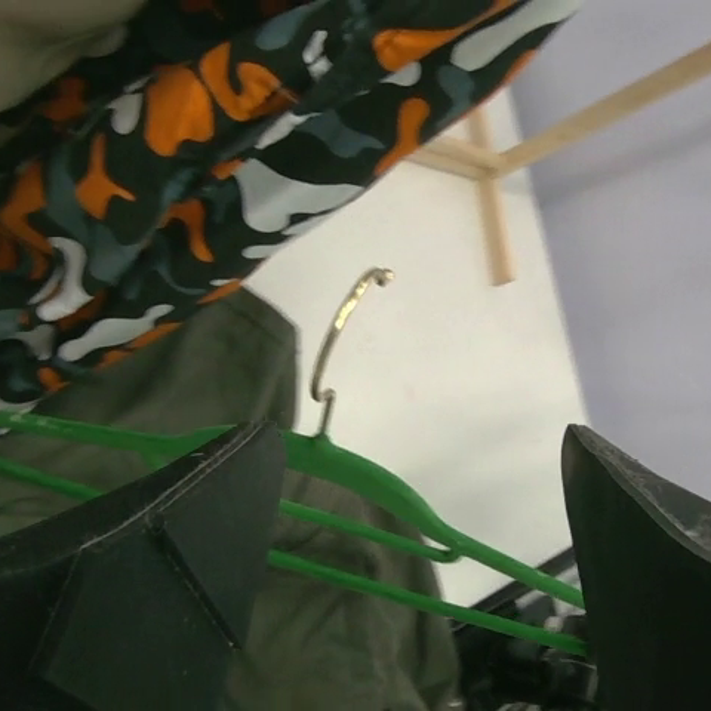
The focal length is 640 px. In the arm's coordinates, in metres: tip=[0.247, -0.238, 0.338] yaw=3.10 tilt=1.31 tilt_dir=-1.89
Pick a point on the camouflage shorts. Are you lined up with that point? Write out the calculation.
Camouflage shorts: at (174, 148)
Going straight down, the gripper lands at: (49, 507)
Offset right in the picture: about -0.047 m, ignoring height (the point only appears right of the landing spot because of the viewpoint)
Offset up in the picture: about 0.080 m
Picture right, in the arm's axes = (cos(yaw), sin(yaw)) = (cos(3.10), sin(3.10)) = (-0.999, 0.042)
Picture up, in the arm's axes = (-sin(yaw), cos(yaw)) = (-0.042, -0.999)
Move = offset right * picture right + offset up * picture up = -0.047 * (-0.999, 0.042) + 0.080 * (-0.042, -0.999) = (0.044, -0.082) m
Target = tip + move = (0.247, -0.238) + (0.044, -0.082) = (0.291, -0.320) m
Length of the move = sqrt(0.044^2 + (-0.082)^2) = 0.093 m
Lined up (within 0.02 m)? 0.093 >= 0.02, so no
